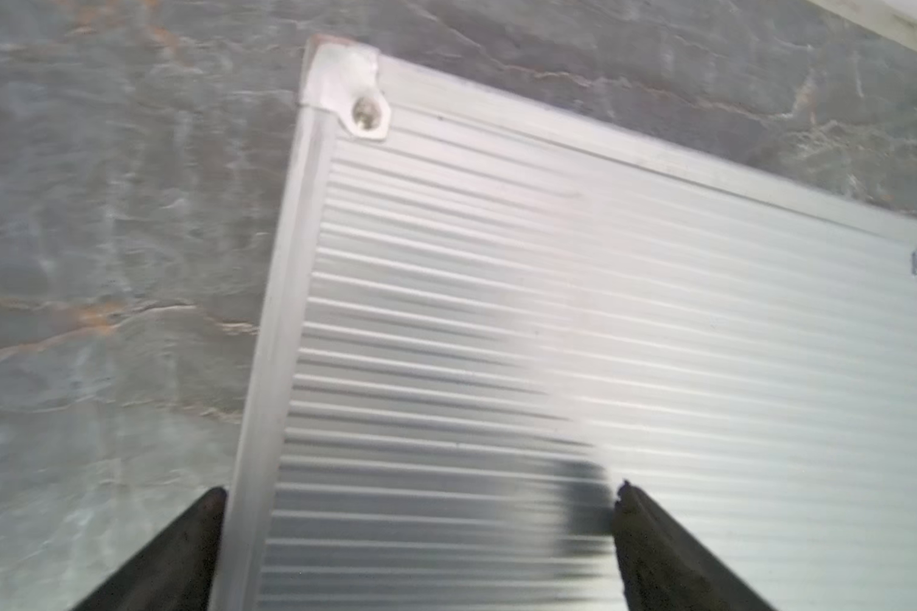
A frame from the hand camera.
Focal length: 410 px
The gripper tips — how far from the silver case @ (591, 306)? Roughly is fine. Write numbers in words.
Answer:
sixty millimetres
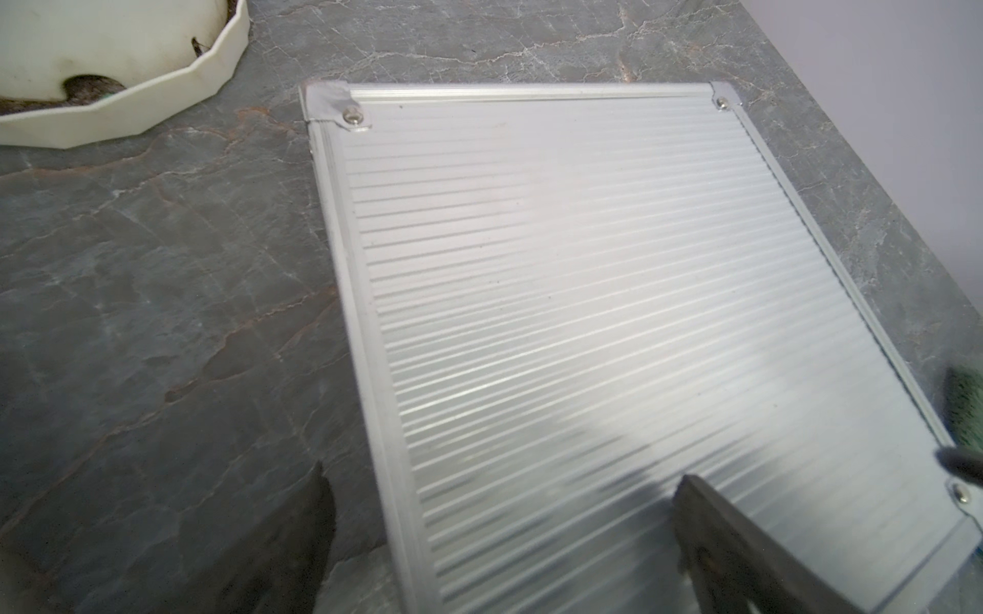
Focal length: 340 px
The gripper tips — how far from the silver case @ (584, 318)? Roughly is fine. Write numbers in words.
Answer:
fifty-seven millimetres
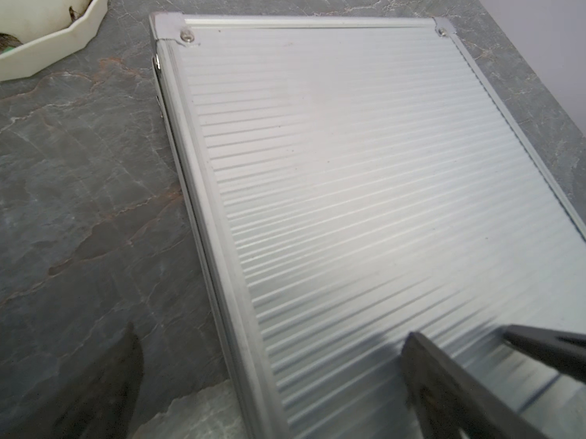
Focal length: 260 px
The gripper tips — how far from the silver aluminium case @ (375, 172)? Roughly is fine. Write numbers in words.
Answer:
eighty-six millimetres
